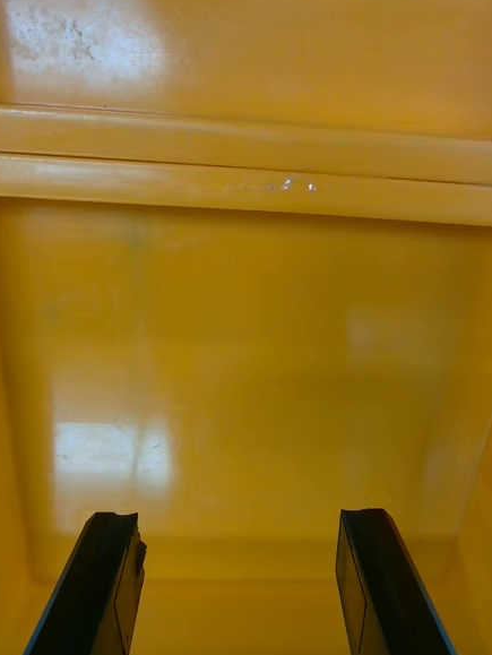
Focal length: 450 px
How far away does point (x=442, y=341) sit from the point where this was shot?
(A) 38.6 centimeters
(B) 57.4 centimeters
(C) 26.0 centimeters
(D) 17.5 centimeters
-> (C)
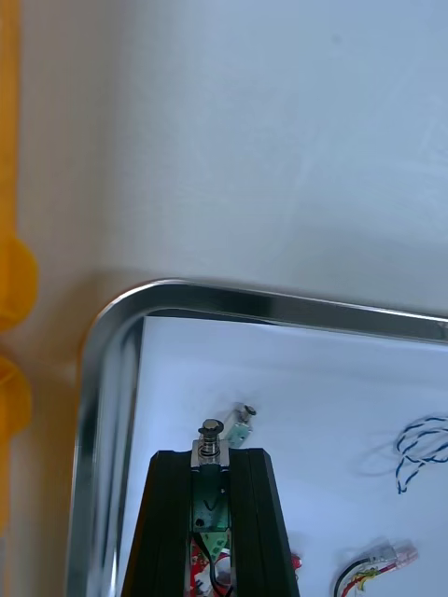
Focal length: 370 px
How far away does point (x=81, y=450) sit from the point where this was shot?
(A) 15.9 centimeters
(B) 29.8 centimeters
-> (A)
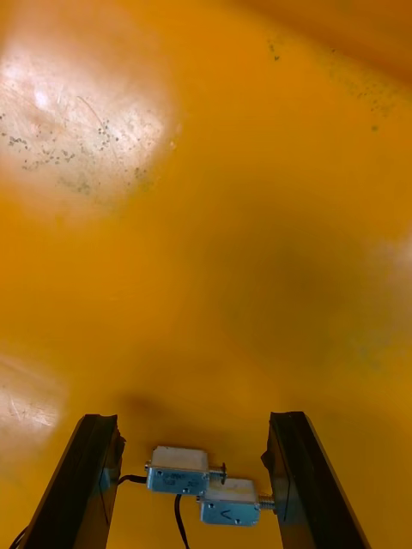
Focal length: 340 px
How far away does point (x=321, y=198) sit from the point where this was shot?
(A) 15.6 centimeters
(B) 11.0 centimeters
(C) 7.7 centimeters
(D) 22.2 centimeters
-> (B)
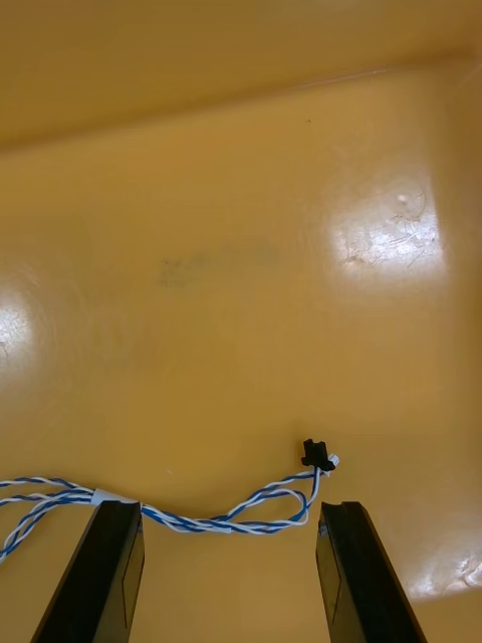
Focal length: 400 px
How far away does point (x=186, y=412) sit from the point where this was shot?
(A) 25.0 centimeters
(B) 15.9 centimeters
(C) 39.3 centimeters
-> (B)
